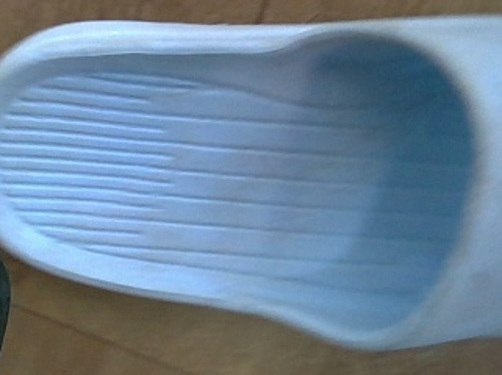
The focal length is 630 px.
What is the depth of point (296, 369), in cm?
22.4
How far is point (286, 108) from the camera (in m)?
0.19
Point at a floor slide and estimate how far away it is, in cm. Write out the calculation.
Location: (233, 172)
Edges: (332, 24), (332, 341)
Span in pixels = 341 - 24 = 317 px
Actual span ~ 9.5 cm
Depth = focal length * actual span / span in pixels = 630 * 9.5 / 317 = 18.9 cm
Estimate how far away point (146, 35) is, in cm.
18.0
